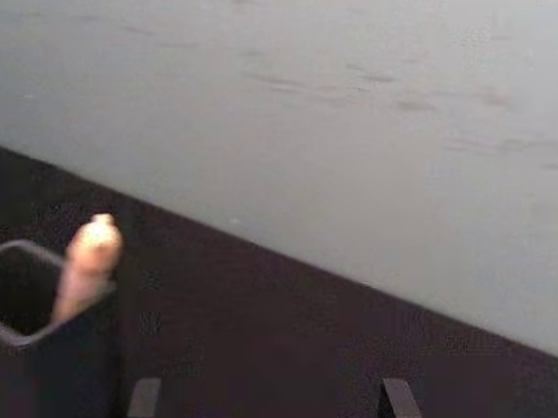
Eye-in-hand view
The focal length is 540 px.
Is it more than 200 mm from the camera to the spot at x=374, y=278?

yes

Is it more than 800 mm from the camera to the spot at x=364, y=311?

no

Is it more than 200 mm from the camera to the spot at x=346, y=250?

yes

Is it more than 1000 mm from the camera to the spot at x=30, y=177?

no

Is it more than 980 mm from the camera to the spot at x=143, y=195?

no

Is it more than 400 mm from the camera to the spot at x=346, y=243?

yes

